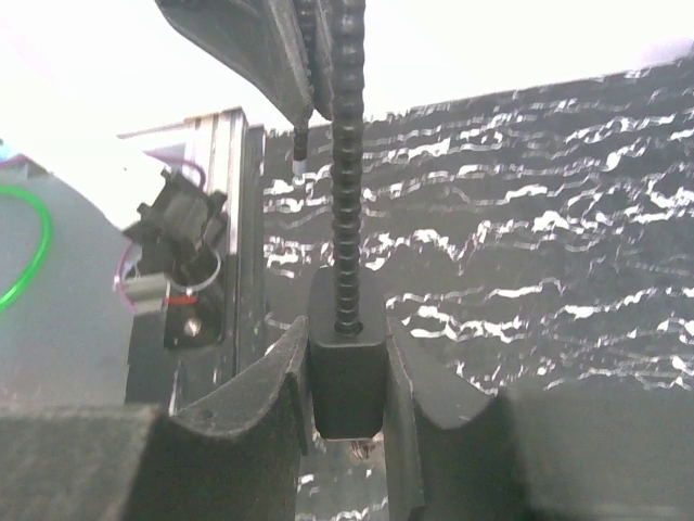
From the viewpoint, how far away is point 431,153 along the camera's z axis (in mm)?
662

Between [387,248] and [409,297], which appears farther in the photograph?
[387,248]

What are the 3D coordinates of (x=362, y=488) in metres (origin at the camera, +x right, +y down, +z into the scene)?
(0.014, 0.208, 0.425)

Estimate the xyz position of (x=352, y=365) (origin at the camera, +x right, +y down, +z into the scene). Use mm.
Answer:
(1, 25, 113)

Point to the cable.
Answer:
(346, 163)

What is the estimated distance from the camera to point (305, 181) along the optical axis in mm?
664

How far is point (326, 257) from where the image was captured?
1.909 feet

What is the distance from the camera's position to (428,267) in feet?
1.814

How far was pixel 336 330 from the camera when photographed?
4.53 inches

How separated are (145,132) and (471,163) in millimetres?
529

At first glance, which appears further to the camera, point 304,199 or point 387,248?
point 304,199

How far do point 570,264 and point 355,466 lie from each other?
324mm

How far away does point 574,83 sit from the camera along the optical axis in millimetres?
709

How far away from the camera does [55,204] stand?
0.706 m

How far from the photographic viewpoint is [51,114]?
1.349 ft

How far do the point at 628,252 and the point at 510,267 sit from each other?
13.5cm

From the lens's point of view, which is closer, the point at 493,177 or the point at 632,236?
the point at 632,236

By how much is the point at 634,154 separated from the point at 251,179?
524 millimetres
